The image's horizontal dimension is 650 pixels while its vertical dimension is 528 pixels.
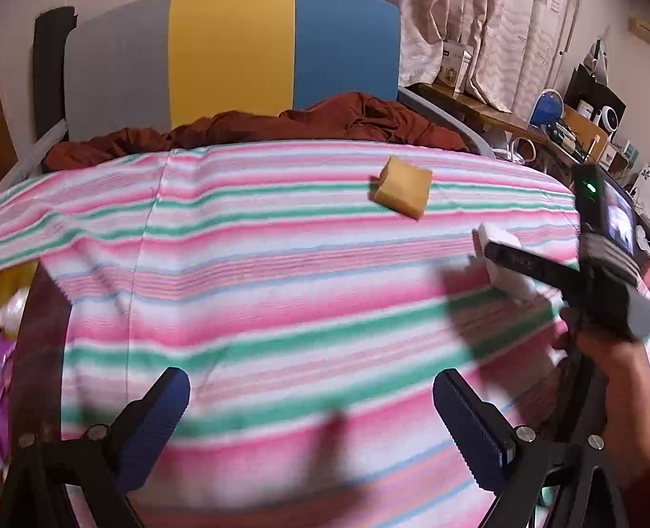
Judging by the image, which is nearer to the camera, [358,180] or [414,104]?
[358,180]

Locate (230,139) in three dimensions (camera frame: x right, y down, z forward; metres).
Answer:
(-0.137, -0.186, 0.390)

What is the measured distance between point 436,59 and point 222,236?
49.54 inches

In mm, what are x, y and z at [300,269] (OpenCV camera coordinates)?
(-19, 4, 233)

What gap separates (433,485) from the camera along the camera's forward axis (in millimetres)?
128

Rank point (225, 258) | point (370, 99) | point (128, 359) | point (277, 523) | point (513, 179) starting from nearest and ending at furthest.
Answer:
point (277, 523) < point (128, 359) < point (225, 258) < point (513, 179) < point (370, 99)

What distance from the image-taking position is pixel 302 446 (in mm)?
139

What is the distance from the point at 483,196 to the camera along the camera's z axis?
0.391 m

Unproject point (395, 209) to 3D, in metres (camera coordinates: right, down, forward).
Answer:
(0.078, -0.061, 0.314)

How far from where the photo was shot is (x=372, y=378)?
0.176m

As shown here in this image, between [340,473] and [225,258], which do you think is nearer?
[340,473]

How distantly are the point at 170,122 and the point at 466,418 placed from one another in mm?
963

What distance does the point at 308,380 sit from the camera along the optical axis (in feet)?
0.554

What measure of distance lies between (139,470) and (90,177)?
0.408m

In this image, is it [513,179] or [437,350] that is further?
[513,179]

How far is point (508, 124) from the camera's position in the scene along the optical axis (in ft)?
2.754

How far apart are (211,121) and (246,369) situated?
0.369 meters

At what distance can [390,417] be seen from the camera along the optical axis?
0.158 meters

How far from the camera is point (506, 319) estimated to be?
0.229m

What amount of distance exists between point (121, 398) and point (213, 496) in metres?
0.082

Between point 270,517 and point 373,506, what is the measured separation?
0.185ft

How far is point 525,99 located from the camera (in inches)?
44.90

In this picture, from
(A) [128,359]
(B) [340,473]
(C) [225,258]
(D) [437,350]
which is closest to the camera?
(B) [340,473]
